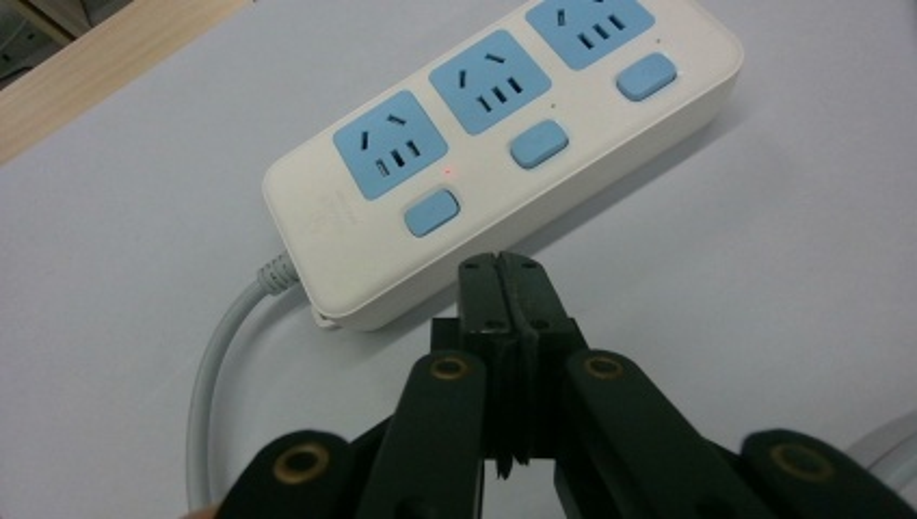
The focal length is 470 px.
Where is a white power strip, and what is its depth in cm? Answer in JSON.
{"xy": [509, 139], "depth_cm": 15.8}
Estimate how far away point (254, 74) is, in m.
0.236
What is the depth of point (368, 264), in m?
0.155
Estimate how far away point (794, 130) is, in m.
0.169
